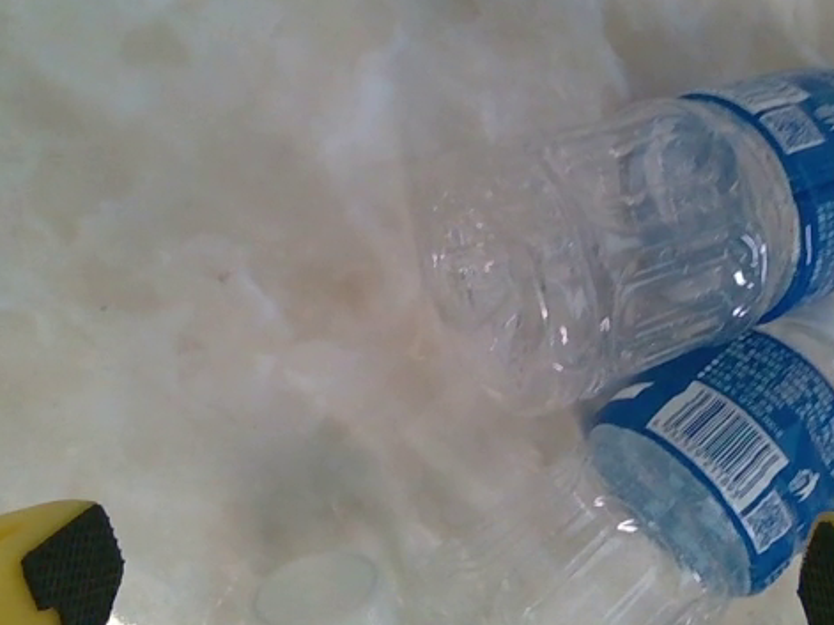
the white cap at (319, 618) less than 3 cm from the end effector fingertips no
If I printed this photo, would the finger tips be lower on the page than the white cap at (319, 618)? no
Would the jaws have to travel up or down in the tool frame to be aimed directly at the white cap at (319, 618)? down
